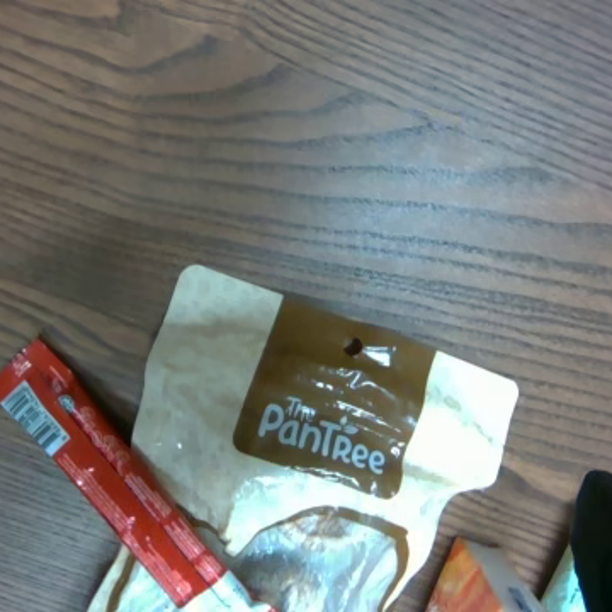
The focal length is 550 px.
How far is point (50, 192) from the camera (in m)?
0.226
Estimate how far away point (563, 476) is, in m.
0.251
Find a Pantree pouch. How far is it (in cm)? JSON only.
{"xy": [317, 427], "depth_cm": 22.0}
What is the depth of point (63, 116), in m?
0.221
